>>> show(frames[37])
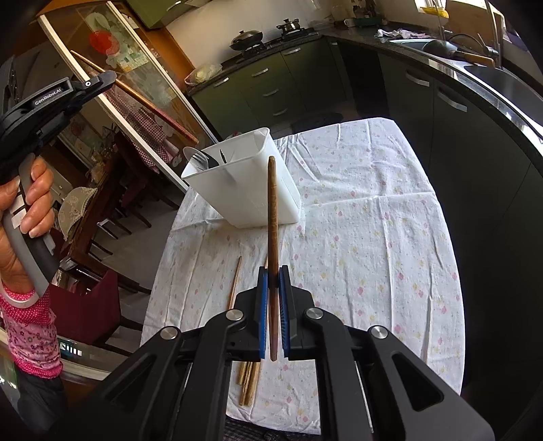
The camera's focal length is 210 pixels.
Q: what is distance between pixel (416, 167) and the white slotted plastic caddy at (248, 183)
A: Roughly 30.5 centimeters.
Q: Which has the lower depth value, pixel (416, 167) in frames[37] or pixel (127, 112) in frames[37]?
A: Pixel (416, 167) in frames[37].
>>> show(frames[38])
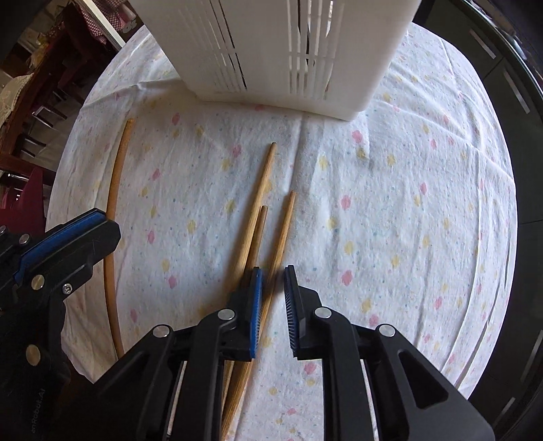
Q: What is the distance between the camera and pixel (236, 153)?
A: Roughly 14.1 centimeters.
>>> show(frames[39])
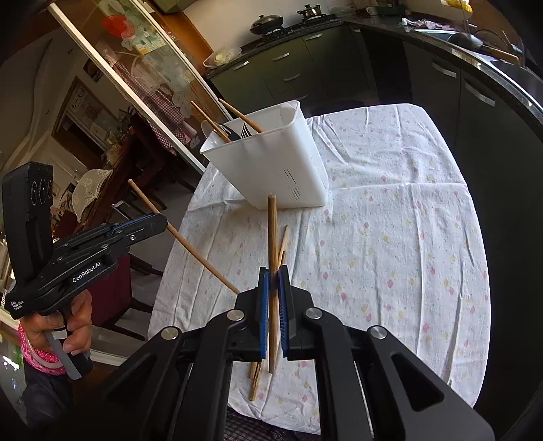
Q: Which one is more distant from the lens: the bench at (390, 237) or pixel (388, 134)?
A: Pixel (388, 134).
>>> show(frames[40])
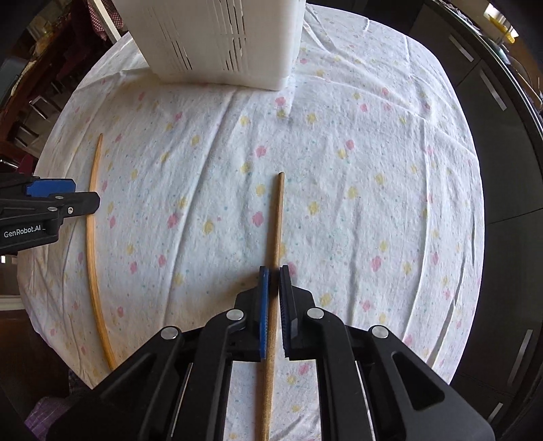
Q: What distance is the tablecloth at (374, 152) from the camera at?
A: Roughly 14.5 centimeters.
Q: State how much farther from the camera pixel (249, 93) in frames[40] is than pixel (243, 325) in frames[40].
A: Roughly 8.0 centimeters.
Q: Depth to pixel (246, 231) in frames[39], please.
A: Roughly 37.7 centimeters.
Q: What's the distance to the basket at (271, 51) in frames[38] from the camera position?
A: Roughly 8.3 centimeters.
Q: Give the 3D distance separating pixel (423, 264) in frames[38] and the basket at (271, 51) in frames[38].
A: Roughly 17.0 centimeters.
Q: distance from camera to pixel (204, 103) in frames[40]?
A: Roughly 15.2 centimeters.
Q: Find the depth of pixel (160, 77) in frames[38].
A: Roughly 15.9 centimeters.
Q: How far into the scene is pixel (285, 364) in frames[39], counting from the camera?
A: Roughly 22.6 centimeters.
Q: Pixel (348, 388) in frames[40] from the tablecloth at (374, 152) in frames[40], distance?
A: Roughly 15.9 centimeters.
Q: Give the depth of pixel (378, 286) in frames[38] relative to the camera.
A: Roughly 12.4 centimeters.
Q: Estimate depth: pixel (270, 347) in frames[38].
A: Roughly 12.5 centimeters.
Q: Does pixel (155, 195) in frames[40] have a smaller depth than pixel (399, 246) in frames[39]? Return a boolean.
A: True
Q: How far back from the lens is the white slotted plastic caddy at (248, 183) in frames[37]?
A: Roughly 28.2 centimeters.
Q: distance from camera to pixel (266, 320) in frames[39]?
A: Roughly 8.4 centimeters.
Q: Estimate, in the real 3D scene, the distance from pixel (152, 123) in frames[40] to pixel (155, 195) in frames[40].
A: Roughly 7.4 centimeters.
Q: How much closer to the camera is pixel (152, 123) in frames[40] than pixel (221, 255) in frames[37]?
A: 24.4 centimeters.
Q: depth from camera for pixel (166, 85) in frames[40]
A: Roughly 15.8 centimeters.
